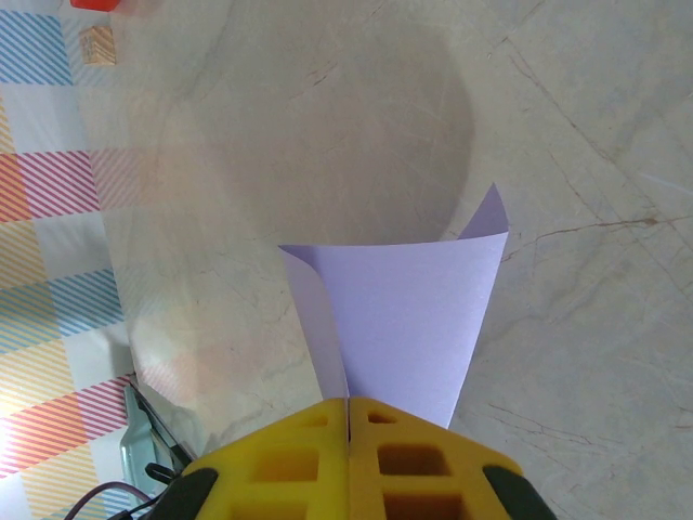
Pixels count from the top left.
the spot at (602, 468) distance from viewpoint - 115 millimetres
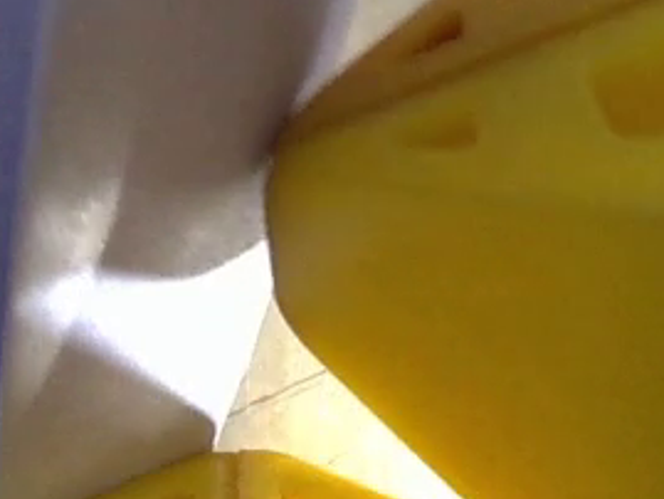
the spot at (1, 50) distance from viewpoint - 68 millimetres
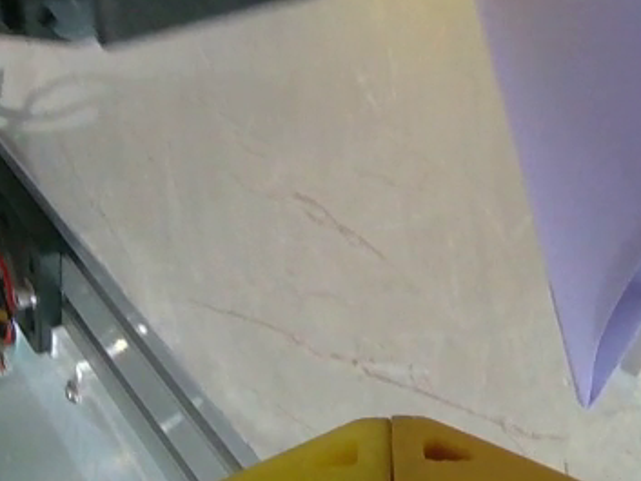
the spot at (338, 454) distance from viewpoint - 83 millimetres
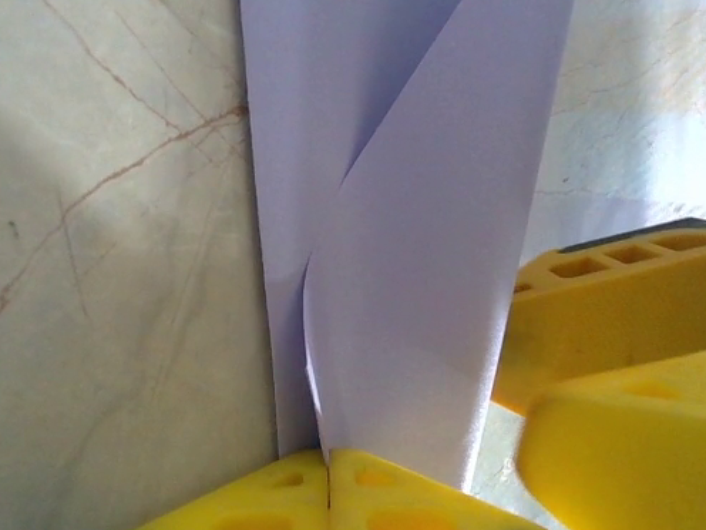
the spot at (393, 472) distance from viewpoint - 80 millimetres
